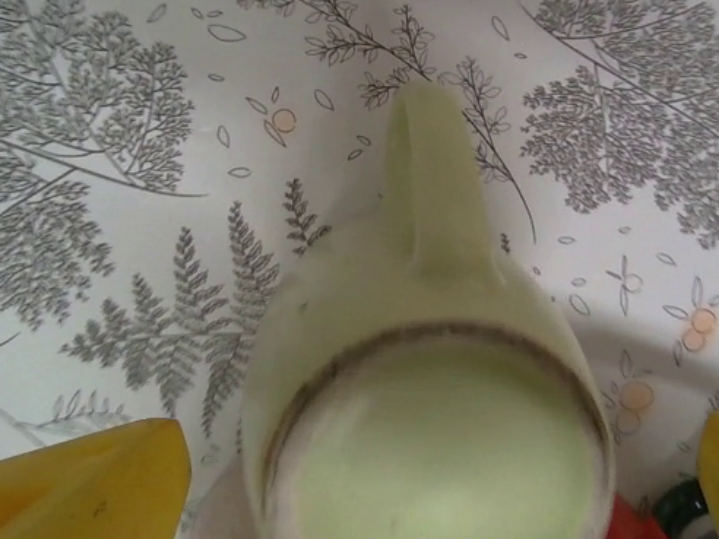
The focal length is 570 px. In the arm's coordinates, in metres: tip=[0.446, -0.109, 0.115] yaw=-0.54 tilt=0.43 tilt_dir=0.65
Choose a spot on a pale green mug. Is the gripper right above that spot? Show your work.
Pale green mug: at (434, 468)
Going straight down, the gripper lands at: (442, 441)
Error right in the image ~ -0.002 m
Error up in the image ~ -0.002 m
Image right, in the arm's axes = (cos(yaw), sin(yaw)) = (cos(-0.54), sin(-0.54)) = (0.858, -0.514)
Image up, in the arm's axes = (-sin(yaw), cos(yaw)) = (0.514, 0.858)
Move = error right * image right + error up * image up = -0.002 * (0.858, -0.514) + (-0.002) * (0.514, 0.858) = (-0.003, -0.001) m
Target = tip + move = (0.446, -0.109) + (-0.003, -0.001) = (0.443, -0.110) m
Length of the move = sqrt((-0.003)**2 + (-0.001)**2) = 0.003 m
Lined up (within 0.02 m)? 0.003 < 0.02, so yes
